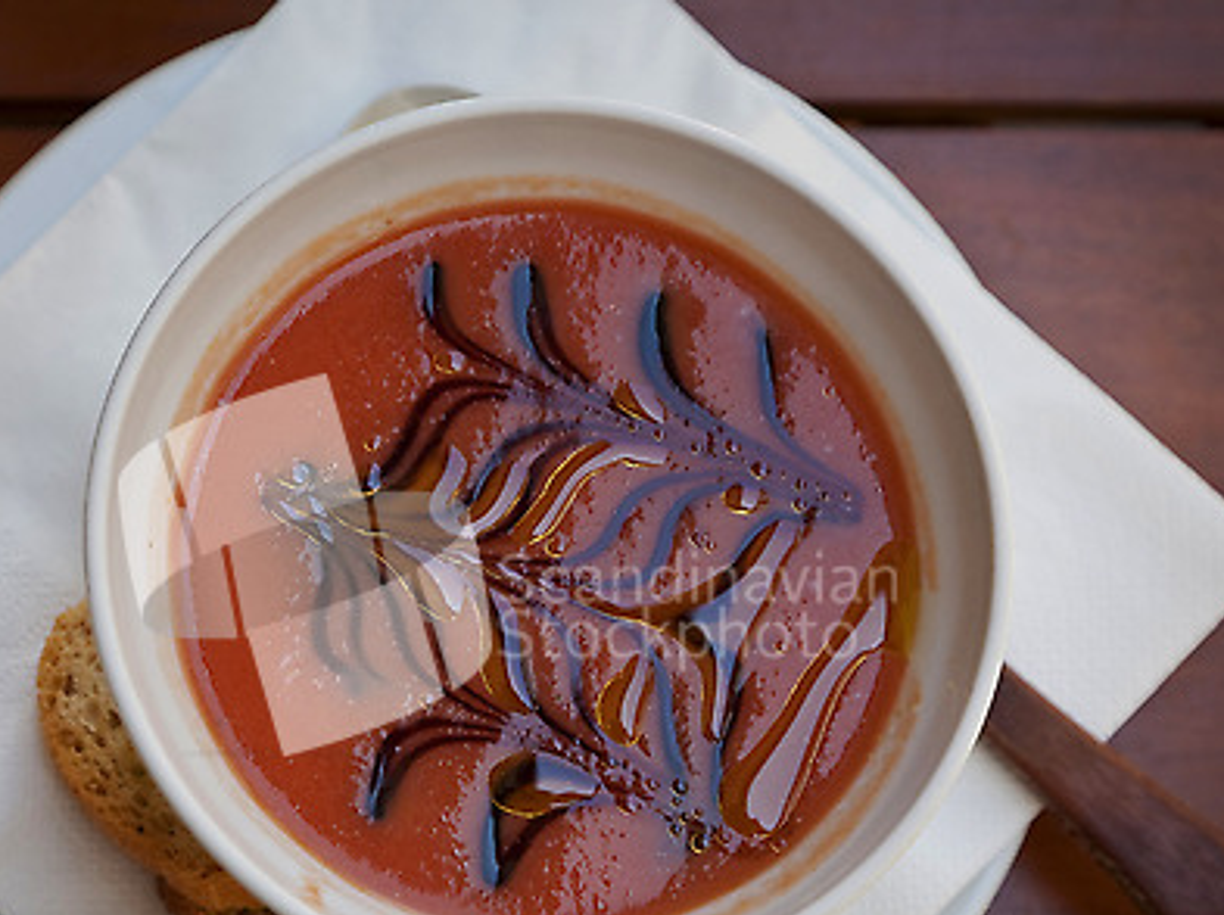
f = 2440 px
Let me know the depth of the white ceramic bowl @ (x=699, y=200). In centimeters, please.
The depth is 40.4 centimeters.
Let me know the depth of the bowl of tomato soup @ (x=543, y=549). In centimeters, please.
The depth is 39.4 centimeters.
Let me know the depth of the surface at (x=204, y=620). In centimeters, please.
The depth is 39.3 centimeters.
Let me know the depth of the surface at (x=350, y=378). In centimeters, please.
The depth is 39.9 centimeters.
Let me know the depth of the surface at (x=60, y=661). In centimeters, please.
The depth is 42.9 centimeters.
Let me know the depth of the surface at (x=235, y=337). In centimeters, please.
The depth is 40.0 centimeters.
